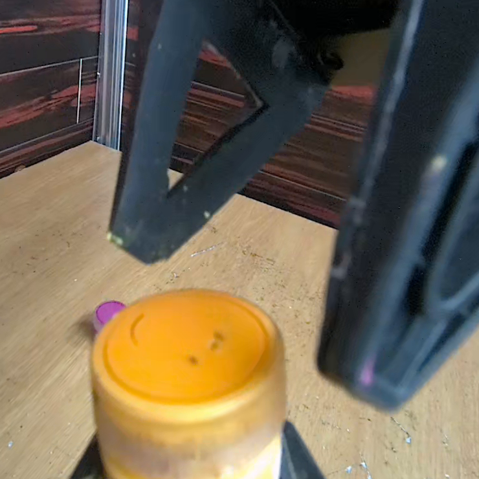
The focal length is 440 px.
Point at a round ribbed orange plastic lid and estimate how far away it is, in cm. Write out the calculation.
Position in the image: (186, 344)
Endpoints: (101, 347), (272, 347)
Size in the image = 272 - 101 = 171 px
Physical size ≈ 2.9 cm
Depth = focal length · physical size / size in the image = 440 · 2.9 / 171 = 7.5 cm
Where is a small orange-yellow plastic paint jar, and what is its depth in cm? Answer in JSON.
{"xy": [191, 397], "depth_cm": 6.4}
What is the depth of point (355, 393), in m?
0.065
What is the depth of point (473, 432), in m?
0.392
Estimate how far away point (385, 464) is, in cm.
35.4
